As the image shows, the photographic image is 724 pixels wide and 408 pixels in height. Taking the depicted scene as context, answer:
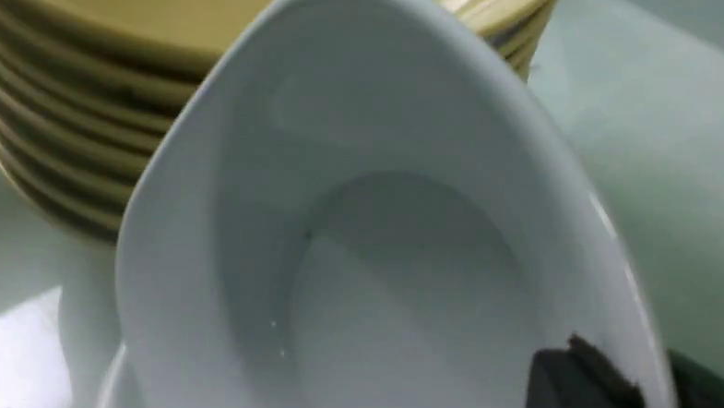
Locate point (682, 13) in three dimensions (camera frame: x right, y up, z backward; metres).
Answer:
(0.182, 0.109, -0.493)

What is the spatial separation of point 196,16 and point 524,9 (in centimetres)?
13.4

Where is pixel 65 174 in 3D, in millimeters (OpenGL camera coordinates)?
(-95, 10, -263)

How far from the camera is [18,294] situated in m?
0.354

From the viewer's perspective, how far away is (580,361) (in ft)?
0.349

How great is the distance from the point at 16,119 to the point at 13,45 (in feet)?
0.103

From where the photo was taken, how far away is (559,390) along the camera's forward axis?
100mm

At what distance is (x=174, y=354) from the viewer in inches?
8.49

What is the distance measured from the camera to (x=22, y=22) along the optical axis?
22.9cm

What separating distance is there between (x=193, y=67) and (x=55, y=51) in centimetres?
4.1

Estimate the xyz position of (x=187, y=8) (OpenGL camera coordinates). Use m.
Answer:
(-0.069, 0.077, -0.327)

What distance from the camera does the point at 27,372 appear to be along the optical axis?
32.9cm

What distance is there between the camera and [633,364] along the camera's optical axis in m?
0.105

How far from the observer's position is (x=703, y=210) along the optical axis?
41.5cm

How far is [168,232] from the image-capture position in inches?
7.99
